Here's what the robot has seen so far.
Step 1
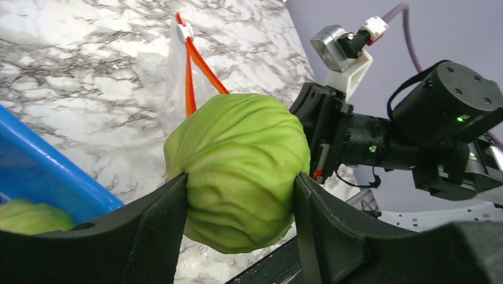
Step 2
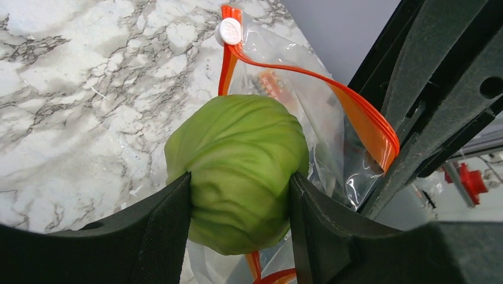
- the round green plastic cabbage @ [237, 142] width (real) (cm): 8.1
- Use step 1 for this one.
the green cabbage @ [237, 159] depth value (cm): 12.5
